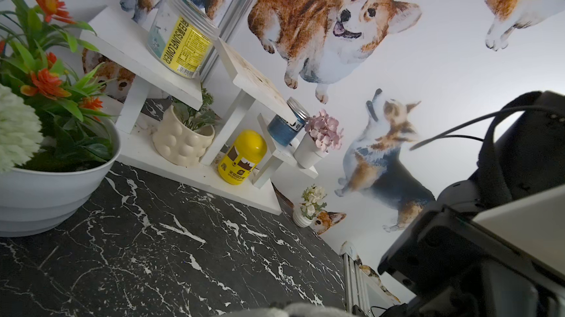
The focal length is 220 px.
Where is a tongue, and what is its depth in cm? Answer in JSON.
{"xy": [339, 30], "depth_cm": 58.5}
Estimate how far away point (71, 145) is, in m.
0.210
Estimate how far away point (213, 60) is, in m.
0.646
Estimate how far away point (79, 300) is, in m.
0.231
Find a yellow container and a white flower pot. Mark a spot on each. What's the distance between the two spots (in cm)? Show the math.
Yellow container: pixel (246, 152), depth ≈ 48.4 cm
White flower pot: pixel (309, 155), depth ≈ 48.9 cm
Difference in the image plane ≈ 14.0 cm
Depth difference = 48.9 - 48.4 = 0.5 cm
Total distance = √(difference in the image plane² + depth difference²) = √(14.0² + 0.5²) = 14.0 cm
